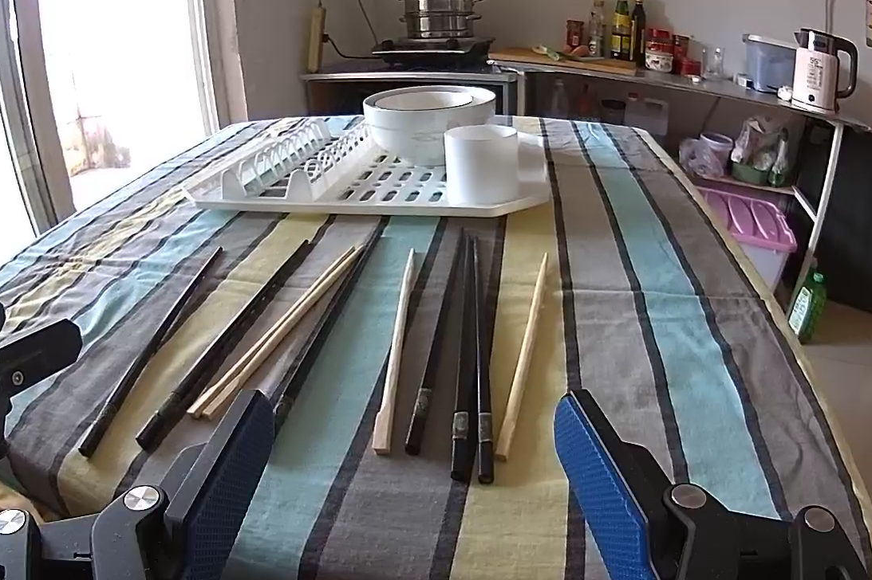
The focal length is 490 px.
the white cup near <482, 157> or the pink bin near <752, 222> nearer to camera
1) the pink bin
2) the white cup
2) the white cup
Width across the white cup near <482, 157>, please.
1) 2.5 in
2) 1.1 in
1) 2.5 in
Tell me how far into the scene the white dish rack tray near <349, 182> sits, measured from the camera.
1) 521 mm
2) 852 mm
1) 521 mm
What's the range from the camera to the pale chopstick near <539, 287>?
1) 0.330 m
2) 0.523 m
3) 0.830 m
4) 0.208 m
1) 0.330 m
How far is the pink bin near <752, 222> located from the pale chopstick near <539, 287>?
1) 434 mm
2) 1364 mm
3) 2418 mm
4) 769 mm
2) 1364 mm
